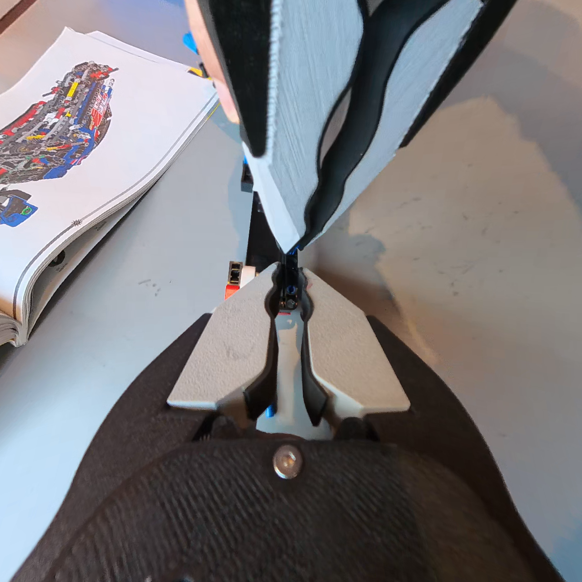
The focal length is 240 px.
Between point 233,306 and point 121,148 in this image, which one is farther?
point 121,148

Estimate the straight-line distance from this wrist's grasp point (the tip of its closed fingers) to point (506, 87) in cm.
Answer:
25.4

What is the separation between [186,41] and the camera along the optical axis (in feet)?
0.588

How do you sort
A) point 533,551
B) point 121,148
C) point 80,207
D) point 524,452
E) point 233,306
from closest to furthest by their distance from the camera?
1. point 533,551
2. point 233,306
3. point 524,452
4. point 80,207
5. point 121,148

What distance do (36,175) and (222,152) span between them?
13.8 cm

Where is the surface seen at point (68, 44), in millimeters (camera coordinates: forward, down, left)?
(247, -249, 226)

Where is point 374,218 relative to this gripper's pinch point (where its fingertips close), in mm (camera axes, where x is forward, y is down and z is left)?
(26, -38, -61)

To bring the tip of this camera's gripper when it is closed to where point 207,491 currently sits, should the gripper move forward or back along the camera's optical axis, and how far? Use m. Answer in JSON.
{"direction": "back", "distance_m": 0.107}

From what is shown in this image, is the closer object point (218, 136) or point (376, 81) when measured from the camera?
point (376, 81)

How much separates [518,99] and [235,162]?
24.6 centimetres

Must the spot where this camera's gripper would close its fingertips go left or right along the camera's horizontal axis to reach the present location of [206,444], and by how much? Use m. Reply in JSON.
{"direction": "left", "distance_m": 0.018}

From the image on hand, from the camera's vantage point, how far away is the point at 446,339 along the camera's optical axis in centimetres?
15.0

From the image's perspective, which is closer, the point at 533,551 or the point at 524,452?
the point at 533,551

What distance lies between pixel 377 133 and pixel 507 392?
0.511 feet

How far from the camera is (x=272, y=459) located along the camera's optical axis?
50 millimetres

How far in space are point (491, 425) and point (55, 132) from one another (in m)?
0.385

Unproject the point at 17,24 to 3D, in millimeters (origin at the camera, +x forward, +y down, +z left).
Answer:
(271, -295, 303)

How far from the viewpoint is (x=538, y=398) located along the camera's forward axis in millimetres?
138

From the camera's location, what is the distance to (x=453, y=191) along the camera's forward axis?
0.182 metres

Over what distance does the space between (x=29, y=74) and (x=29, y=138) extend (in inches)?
3.91

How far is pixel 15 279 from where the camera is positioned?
147 mm

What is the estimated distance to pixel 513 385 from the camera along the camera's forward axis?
5.53 inches

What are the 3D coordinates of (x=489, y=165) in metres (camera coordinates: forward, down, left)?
(0.188, -0.097, -0.153)

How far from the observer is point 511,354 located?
14.6 centimetres

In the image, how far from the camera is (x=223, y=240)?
0.178 m

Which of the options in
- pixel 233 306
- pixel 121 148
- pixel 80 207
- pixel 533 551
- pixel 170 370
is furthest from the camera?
pixel 121 148

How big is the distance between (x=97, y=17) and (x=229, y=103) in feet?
1.156
